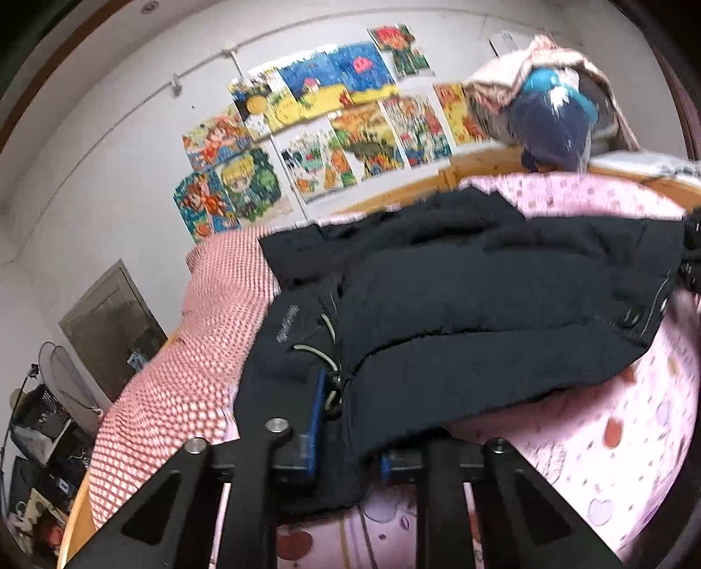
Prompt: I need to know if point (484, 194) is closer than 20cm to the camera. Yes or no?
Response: no

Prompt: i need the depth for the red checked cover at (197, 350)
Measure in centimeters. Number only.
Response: 29.3

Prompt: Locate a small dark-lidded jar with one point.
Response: no small dark-lidded jar visible

